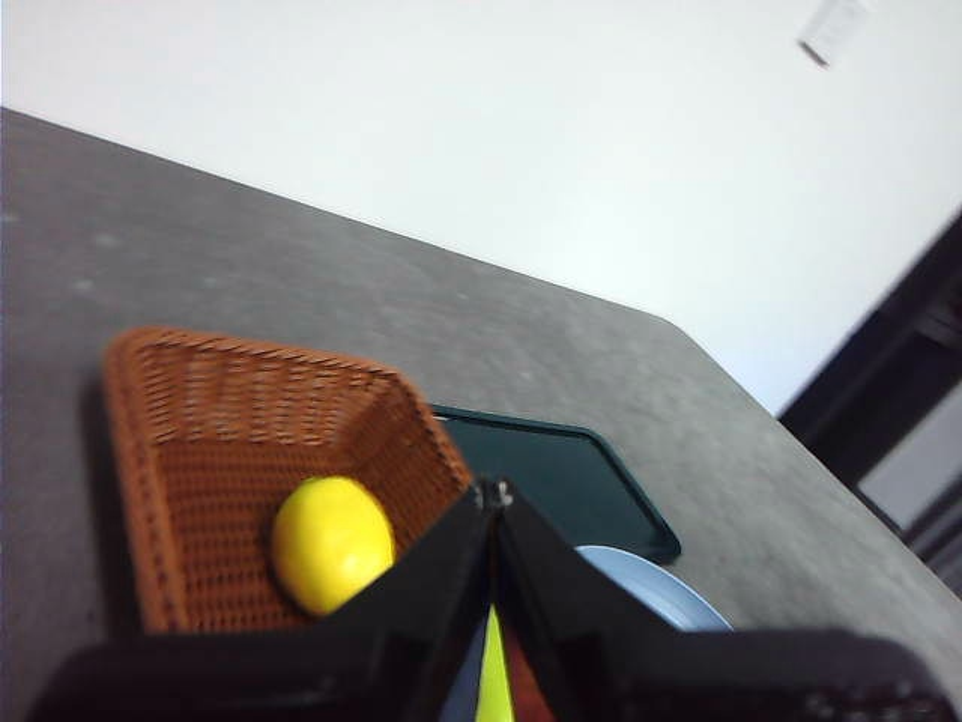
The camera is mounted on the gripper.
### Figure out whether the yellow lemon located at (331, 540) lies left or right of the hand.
The yellow lemon located at (331, 540)? left.

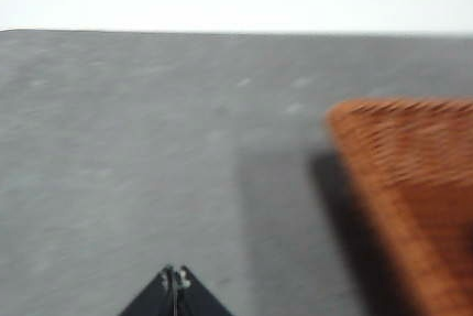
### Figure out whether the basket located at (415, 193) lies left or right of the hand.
The basket located at (415, 193)? right.

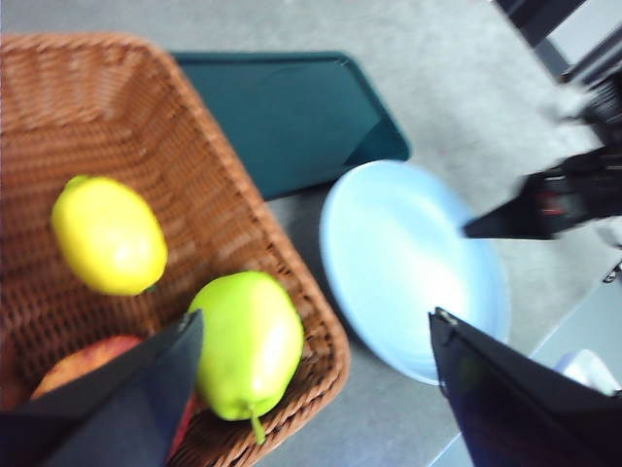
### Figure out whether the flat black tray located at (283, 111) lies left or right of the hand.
The flat black tray located at (283, 111)? left.

